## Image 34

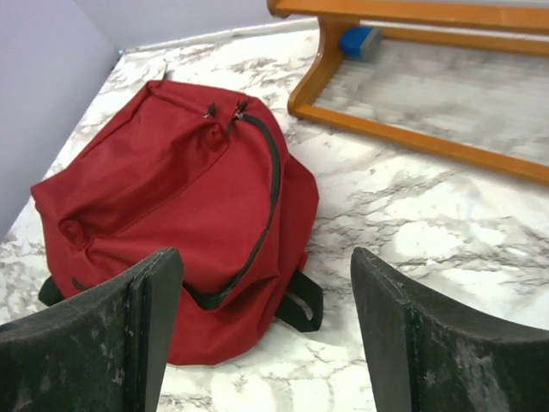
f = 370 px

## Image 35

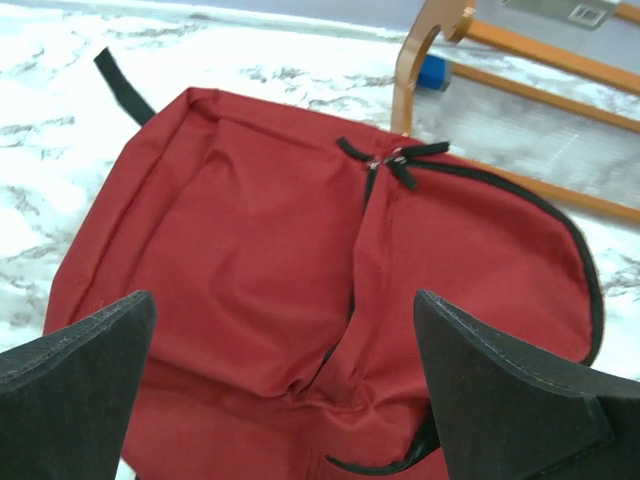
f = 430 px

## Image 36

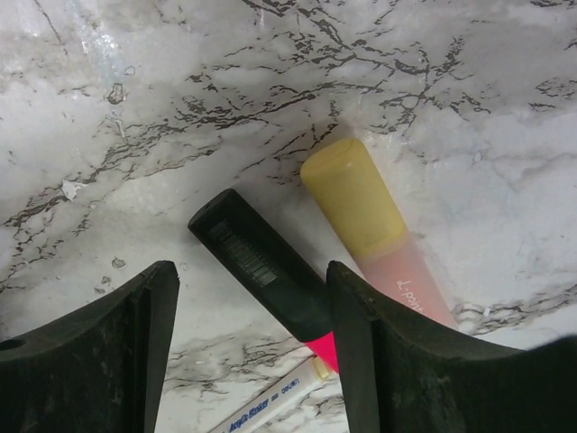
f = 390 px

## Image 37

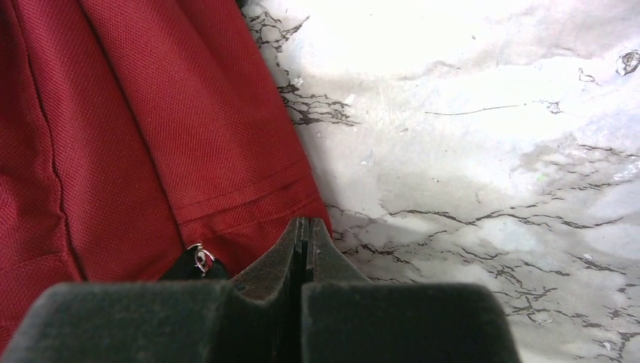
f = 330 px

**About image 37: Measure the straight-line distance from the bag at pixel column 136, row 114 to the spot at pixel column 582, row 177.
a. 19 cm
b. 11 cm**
a.

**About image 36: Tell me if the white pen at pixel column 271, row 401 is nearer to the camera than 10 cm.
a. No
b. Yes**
a.

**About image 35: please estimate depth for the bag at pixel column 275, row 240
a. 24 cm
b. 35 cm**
b.

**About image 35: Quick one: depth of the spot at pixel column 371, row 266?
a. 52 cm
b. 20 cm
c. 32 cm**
c.

